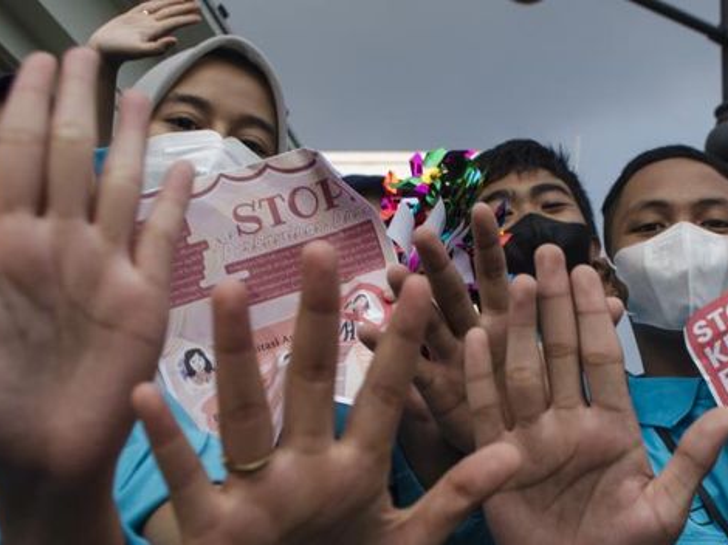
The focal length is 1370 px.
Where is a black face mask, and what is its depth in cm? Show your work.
Position in the image: (544, 236)
Edges: (504, 248), (595, 237)
Apparent size = sqrt((595 - 504)**2 + (248 - 237)**2) = 92 px
Real size ~ 11.1 cm
Distance = focal length * real size / apparent size = 1370 * 11.1 / 92 = 165.3 cm
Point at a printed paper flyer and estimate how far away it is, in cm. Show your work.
Position in the image: (270, 271)
Edges: (183, 404), (335, 172)
Apparent size = sqrt((335 - 183)**2 + (404 - 172)**2) = 277 px
Real size ~ 24.2 cm
Distance = focal length * real size / apparent size = 1370 * 24.2 / 277 = 119.7 cm
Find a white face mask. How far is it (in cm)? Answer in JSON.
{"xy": [680, 273], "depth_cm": 147.6}
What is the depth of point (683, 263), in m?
1.484
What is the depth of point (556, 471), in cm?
112.5
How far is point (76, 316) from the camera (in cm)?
90.6
